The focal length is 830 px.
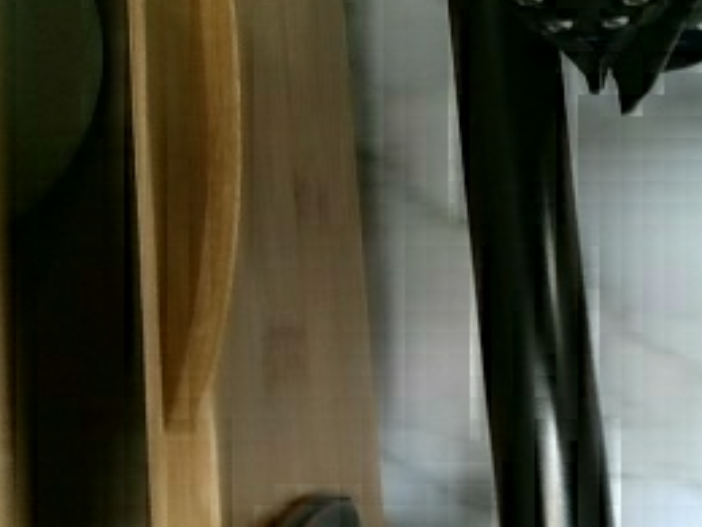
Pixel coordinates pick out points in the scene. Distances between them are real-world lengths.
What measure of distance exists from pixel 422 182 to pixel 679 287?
0.077 metres

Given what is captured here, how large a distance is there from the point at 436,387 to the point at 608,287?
0.183 ft

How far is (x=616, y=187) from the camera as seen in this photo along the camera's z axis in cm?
22.9

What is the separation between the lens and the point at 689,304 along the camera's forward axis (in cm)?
22.0

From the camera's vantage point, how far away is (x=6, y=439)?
13.3 cm

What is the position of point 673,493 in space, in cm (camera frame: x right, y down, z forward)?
(8.6, 6.1, 21.7)

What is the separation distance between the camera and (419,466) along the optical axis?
8.90 inches

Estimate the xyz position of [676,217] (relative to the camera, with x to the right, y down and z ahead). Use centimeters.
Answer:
(9.0, -1.3, 22.3)

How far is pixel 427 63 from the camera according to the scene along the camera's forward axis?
236mm

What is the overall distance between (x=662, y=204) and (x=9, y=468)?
0.172 m

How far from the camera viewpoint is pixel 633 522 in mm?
219

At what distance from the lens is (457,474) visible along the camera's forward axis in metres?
0.223

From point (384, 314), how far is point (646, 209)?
79mm

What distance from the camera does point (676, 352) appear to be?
0.220m

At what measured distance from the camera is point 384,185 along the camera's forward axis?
236 millimetres

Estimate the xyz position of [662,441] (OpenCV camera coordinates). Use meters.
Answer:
(0.084, 0.048, 0.219)
